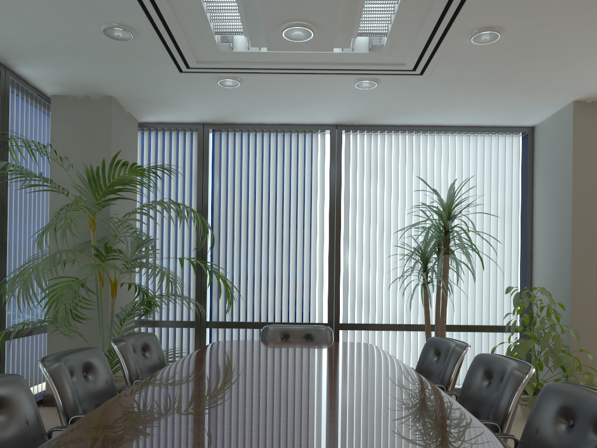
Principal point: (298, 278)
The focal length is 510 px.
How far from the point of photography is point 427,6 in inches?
131

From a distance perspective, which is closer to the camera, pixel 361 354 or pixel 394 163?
pixel 361 354

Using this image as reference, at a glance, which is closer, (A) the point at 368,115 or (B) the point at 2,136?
(B) the point at 2,136

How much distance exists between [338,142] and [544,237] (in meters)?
2.48

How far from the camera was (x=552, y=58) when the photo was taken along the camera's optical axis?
406cm

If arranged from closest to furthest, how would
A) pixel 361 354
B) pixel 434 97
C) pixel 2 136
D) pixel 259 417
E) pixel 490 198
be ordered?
pixel 259 417 < pixel 361 354 < pixel 2 136 < pixel 434 97 < pixel 490 198

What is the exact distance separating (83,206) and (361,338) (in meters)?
3.30

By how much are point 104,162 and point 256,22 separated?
5.01 feet

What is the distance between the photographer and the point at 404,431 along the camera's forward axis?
68.6 inches

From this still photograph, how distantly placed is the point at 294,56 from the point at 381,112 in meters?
1.59

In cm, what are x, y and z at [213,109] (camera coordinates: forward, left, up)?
(539, 90, 177)

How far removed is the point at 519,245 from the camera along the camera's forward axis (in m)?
5.98

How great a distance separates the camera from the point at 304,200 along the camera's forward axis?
6.01 m

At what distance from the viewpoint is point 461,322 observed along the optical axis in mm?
5960

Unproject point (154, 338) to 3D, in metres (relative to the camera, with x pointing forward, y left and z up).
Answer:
(3.82, 1.07, -0.44)

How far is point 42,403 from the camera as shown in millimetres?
5052

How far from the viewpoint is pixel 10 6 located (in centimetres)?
339

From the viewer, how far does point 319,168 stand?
237 inches

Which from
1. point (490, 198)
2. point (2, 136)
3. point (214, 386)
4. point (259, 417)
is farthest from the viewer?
point (490, 198)

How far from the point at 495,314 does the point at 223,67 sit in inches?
157

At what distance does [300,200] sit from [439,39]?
2.57 metres

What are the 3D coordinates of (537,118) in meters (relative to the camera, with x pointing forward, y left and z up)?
(5.55, -2.58, 1.72)

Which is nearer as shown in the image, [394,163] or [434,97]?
[434,97]
